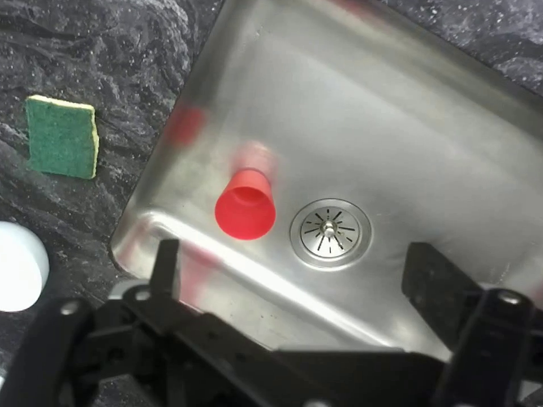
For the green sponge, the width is 7.6 cm.
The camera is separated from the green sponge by 43.4 cm.
